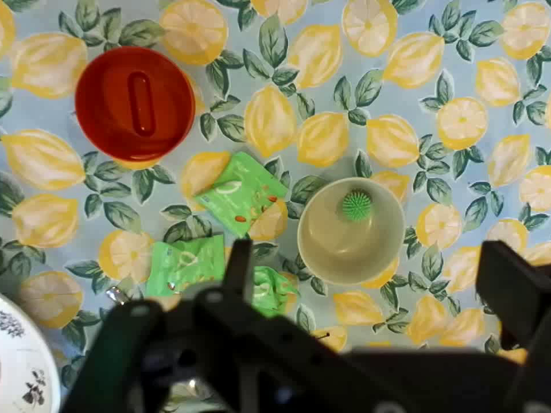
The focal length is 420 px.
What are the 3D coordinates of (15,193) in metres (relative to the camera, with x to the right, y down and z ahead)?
(-0.311, -0.016, 0.516)

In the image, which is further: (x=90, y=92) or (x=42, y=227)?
(x=42, y=227)

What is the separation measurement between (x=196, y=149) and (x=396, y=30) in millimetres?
303

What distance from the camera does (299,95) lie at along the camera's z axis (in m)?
0.546

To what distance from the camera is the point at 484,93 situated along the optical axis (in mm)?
589

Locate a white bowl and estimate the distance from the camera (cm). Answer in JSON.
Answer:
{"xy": [21, 355], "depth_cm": 54.8}

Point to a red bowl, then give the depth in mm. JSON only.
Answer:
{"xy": [109, 108], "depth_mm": 501}

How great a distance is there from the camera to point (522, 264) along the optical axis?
0.133 m

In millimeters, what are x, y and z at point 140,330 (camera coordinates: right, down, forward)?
(-32, 30, 101)

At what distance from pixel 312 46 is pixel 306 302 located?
35.4 cm

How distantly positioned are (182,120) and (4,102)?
197mm

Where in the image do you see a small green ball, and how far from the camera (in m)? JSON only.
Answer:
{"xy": [356, 205], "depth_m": 0.563}

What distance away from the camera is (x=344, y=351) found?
64.5cm

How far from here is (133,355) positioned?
0.303 feet

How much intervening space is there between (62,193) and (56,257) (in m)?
0.083

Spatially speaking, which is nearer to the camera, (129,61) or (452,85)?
(129,61)

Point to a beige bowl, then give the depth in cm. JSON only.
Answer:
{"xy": [325, 243], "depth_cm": 59.4}

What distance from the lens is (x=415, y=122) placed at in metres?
0.582

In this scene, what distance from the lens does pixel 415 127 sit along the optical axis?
1.914ft

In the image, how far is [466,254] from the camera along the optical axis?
65.0 cm
